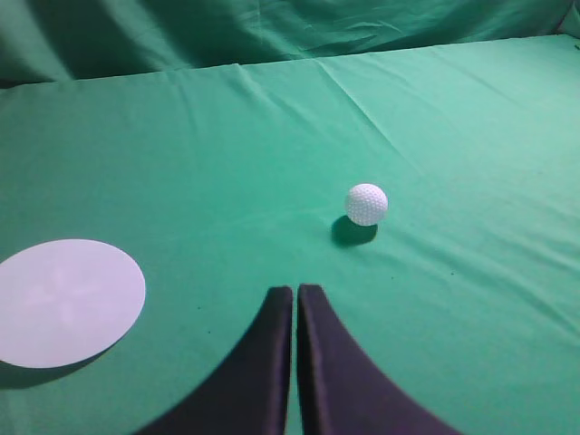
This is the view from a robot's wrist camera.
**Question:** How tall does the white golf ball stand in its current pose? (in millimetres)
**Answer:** roughly 39 mm

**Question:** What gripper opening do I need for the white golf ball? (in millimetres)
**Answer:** roughly 37 mm

